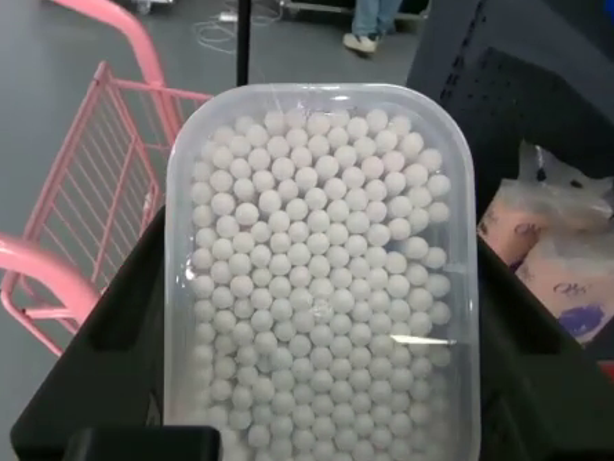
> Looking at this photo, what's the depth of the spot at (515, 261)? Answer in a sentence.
From the viewpoint of this photo, the spot at (515, 261) is 65.6 centimetres away.
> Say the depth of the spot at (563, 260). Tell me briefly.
The depth of the spot at (563, 260) is 56.5 centimetres.
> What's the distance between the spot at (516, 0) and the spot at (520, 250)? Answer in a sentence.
In the real scene, the spot at (516, 0) and the spot at (520, 250) are separated by 31.4 centimetres, point to point.
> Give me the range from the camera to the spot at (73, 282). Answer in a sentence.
The z-distance from the camera to the spot at (73, 282) is 32.5 centimetres.
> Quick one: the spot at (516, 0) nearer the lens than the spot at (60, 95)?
yes
